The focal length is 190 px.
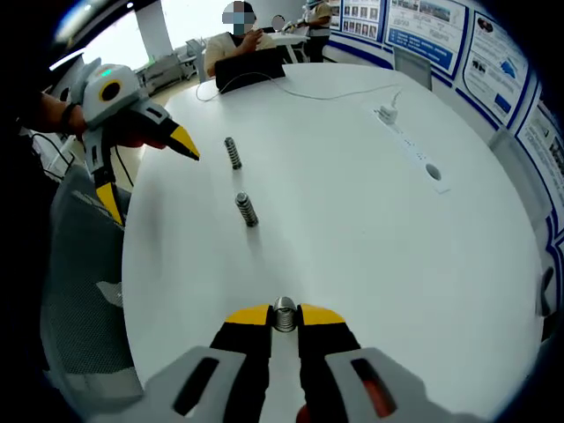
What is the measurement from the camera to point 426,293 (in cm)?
17.9

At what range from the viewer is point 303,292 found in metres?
0.196

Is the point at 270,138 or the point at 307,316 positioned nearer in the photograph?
the point at 307,316

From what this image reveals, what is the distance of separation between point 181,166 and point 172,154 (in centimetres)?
5.9

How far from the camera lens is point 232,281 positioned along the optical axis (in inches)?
8.02

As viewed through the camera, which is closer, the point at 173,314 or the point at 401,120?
the point at 173,314

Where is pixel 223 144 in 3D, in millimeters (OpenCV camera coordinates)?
(-119, -143, 322)

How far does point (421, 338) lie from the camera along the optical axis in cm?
15.0

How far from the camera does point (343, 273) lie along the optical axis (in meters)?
0.203

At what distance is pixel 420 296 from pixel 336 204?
0.176 meters

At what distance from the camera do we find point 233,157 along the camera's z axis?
0.265 meters

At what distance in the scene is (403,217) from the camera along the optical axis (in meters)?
0.233

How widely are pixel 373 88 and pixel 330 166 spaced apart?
448 mm

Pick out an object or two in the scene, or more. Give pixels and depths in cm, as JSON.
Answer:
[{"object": "short silver coil-wrapped metal pin", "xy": [282, 312], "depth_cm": 10.5}]

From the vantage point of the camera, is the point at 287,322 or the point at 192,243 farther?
the point at 192,243

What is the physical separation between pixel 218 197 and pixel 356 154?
9.39 inches

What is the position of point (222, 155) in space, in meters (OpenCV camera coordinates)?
(-0.113, -0.113, 0.306)

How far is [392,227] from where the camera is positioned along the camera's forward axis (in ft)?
0.744
